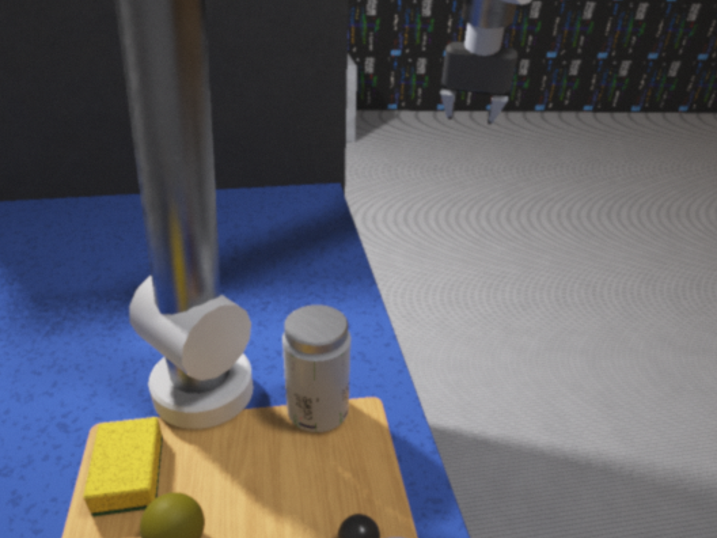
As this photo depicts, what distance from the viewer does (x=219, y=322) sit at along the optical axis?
1.924ft

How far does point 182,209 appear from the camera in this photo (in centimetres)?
52.3

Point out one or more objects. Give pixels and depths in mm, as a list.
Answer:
- ball (171, 525): 481 mm
- jar (317, 367): 577 mm

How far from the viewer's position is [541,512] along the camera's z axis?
1.313 metres

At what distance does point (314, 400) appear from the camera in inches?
23.73

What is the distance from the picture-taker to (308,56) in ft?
3.426

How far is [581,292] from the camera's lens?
2072 mm

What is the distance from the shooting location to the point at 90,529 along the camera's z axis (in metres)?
0.530

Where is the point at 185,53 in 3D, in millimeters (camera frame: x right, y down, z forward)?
(-135, -167, 466)

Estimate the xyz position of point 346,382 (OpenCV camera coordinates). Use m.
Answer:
(-0.012, 0.124, 0.618)

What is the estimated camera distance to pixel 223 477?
1.914 feet
